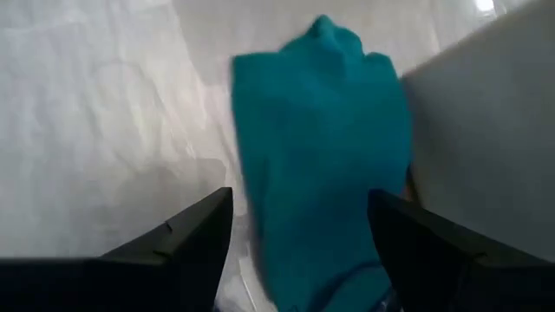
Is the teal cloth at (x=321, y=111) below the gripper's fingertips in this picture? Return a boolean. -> False
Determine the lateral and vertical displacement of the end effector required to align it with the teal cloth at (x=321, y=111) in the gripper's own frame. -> Right 0.011 m, then up 0.028 m
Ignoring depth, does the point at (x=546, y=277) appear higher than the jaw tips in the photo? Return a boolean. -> False
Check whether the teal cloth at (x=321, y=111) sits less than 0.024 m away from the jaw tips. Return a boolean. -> False
